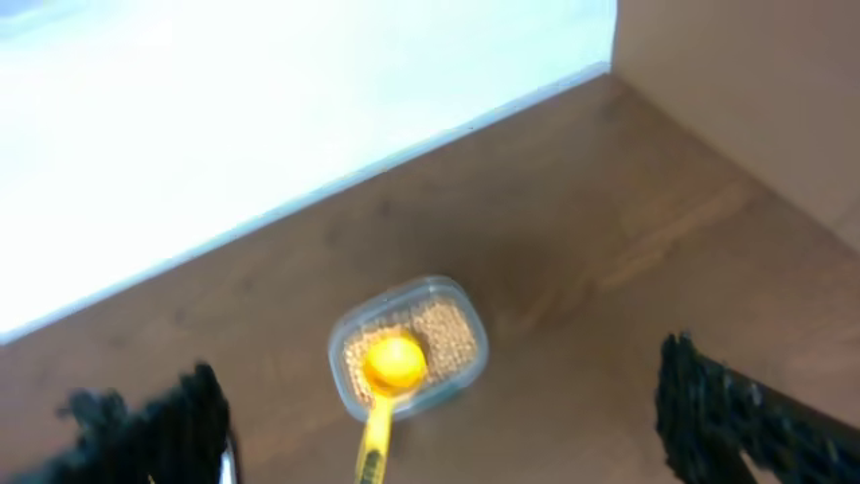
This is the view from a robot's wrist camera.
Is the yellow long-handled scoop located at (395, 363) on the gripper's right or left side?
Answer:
left
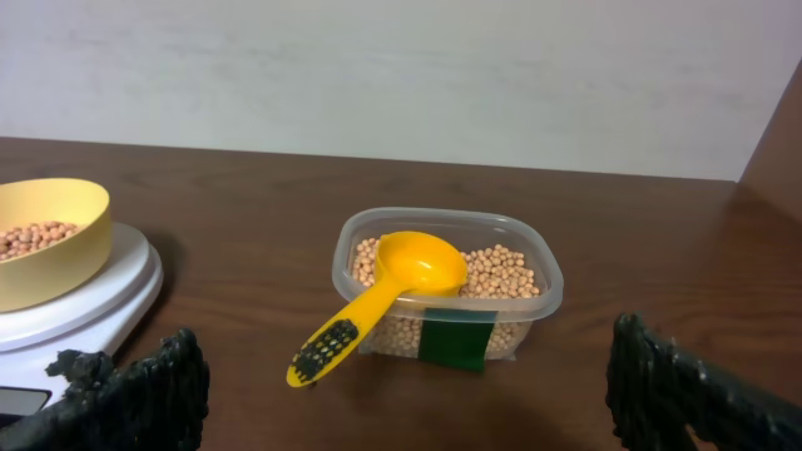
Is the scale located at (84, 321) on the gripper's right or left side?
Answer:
left
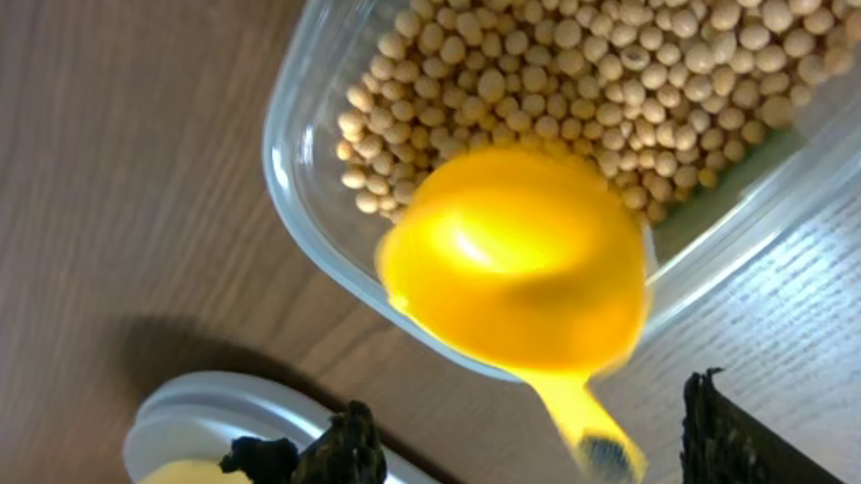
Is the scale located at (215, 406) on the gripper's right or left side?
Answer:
left
